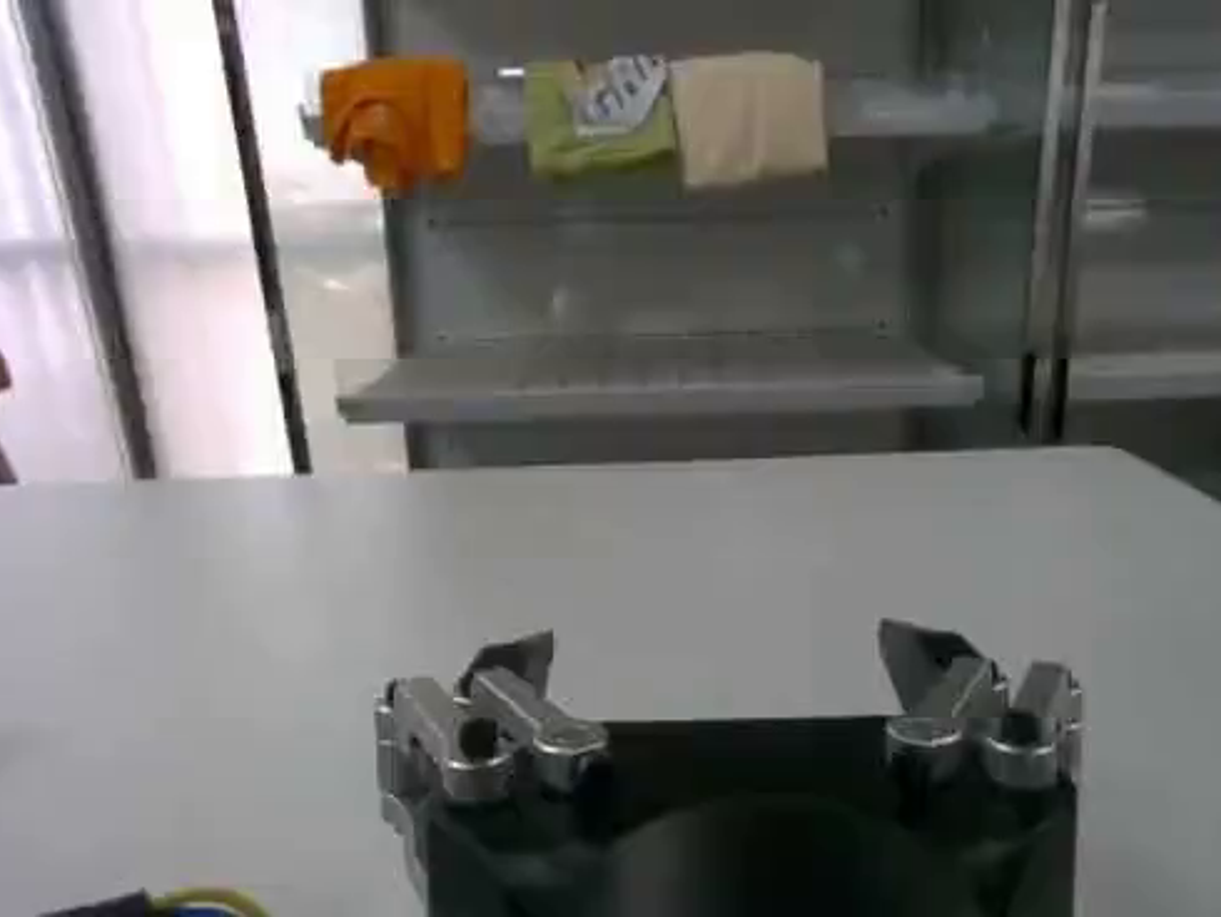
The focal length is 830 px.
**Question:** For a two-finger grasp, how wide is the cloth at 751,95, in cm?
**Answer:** 18.9 centimeters

